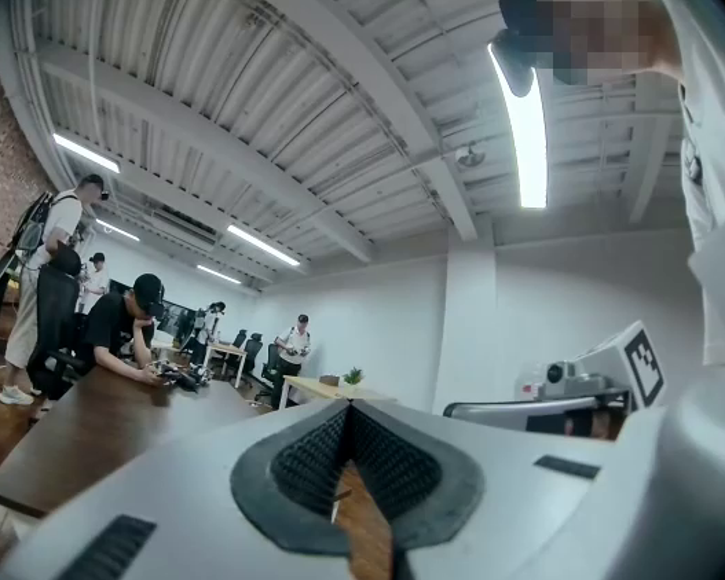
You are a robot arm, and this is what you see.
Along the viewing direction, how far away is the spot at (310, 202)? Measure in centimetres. The distance from the camera to the spot at (310, 202) is 241.7 cm.
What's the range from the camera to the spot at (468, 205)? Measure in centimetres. From the lens, the spot at (468, 205) is about 196.7 cm away.
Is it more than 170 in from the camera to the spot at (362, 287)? No.
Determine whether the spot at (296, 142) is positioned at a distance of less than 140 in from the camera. Yes.
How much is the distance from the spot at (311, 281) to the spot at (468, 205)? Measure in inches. Straight-line distance, the spot at (311, 281) to the spot at (468, 205): 123.9 in.
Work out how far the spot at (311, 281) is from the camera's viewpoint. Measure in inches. The spot at (311, 281) sits 164.2 in from the camera.
